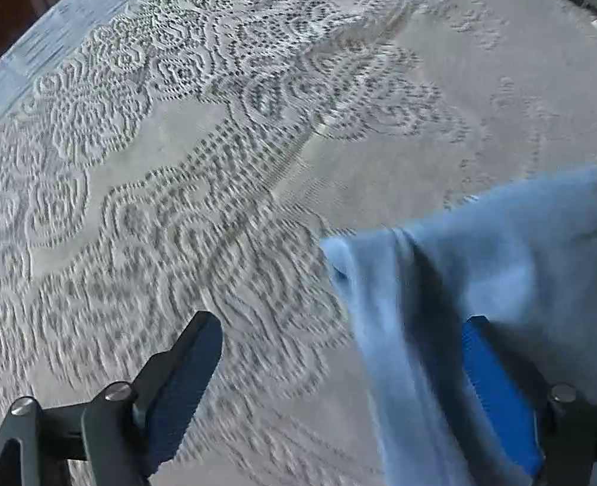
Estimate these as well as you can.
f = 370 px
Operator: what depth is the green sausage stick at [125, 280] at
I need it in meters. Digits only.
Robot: Not in view.
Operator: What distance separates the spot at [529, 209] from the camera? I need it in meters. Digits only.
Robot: 0.119
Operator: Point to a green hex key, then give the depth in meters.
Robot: Not visible.
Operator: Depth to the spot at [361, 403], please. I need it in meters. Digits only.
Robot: 0.150
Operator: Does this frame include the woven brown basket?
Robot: Nope.
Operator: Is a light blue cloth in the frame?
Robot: Yep.
